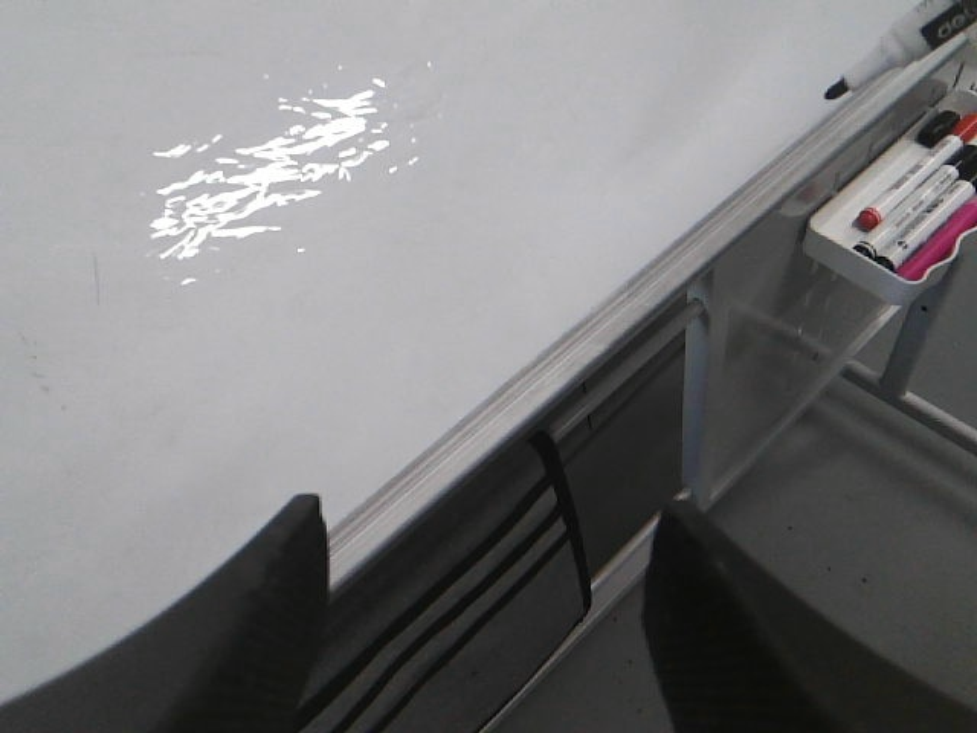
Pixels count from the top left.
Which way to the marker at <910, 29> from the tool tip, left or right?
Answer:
That's right.
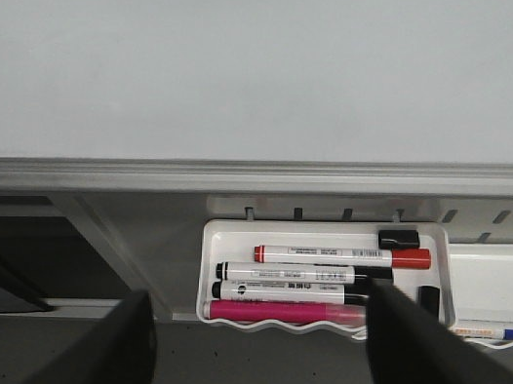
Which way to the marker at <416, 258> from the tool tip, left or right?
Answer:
That's right.
